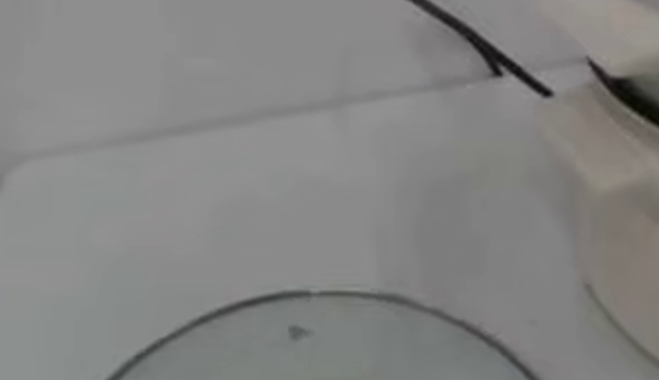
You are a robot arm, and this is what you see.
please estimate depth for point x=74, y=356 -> 18.0 inches
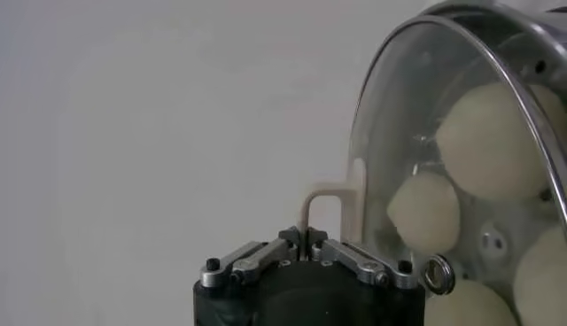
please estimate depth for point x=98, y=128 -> 19.5 inches
